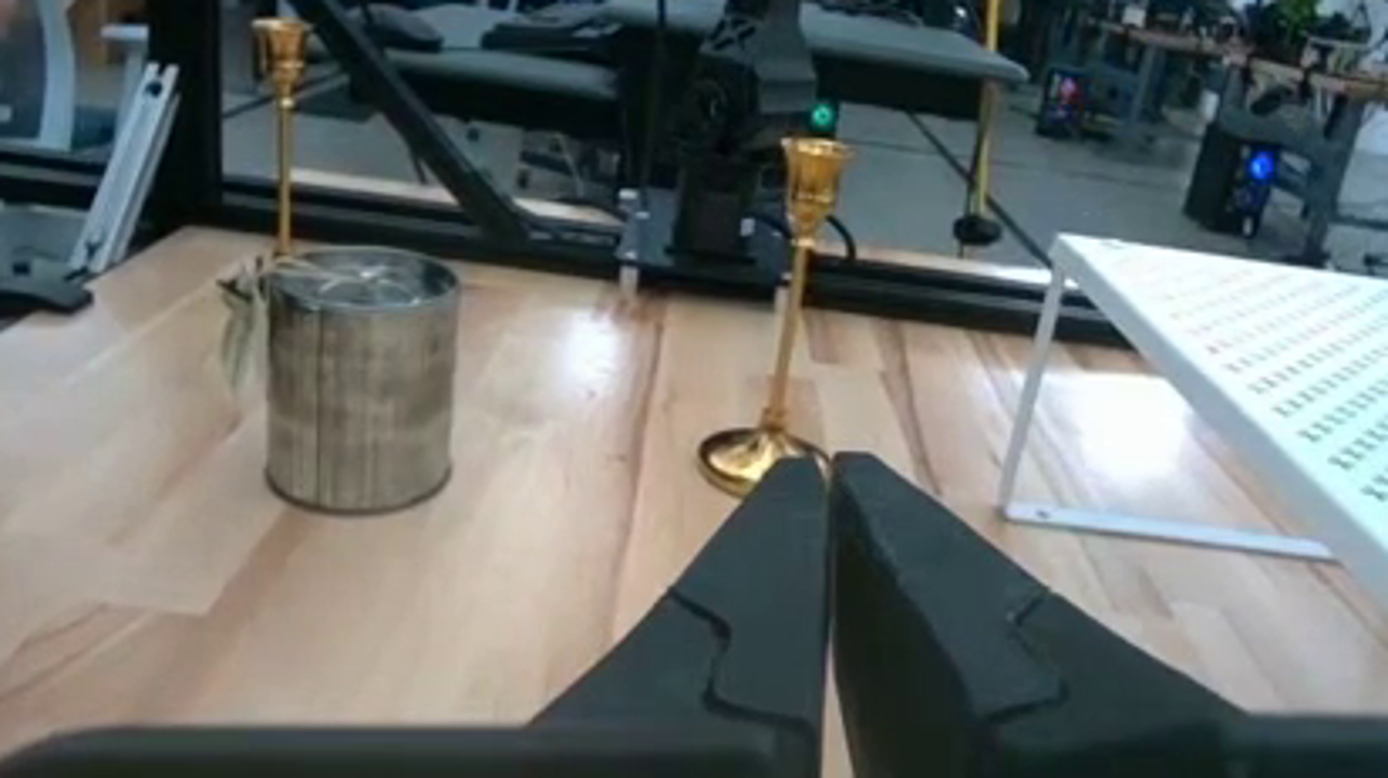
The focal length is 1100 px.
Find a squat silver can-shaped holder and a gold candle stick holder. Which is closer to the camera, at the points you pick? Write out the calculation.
Squat silver can-shaped holder: pixel (365, 301), depth ≈ 42.6 cm
Gold candle stick holder: pixel (739, 452), depth ≈ 52.7 cm
Comparison: 42.6 < 52.7
Answer: squat silver can-shaped holder
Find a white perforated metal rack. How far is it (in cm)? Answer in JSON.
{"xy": [1359, 395], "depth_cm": 33.7}
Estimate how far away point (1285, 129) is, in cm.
407.6
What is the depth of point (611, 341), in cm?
65.6
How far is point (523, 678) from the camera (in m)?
0.37
